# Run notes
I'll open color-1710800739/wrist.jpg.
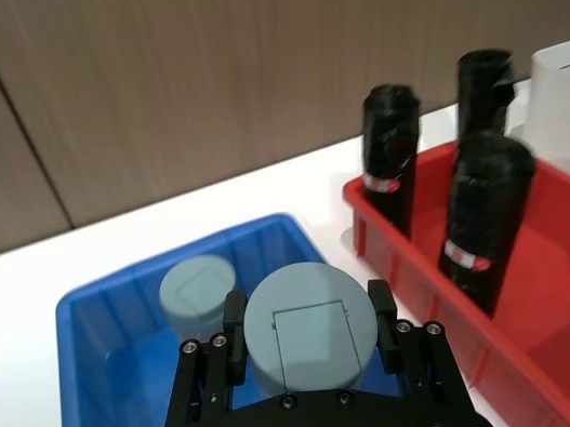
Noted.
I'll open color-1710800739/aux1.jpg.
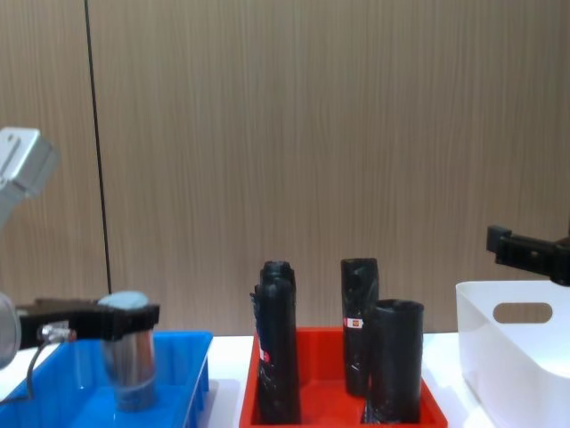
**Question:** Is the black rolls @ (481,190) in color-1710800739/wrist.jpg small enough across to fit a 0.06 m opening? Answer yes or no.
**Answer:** yes

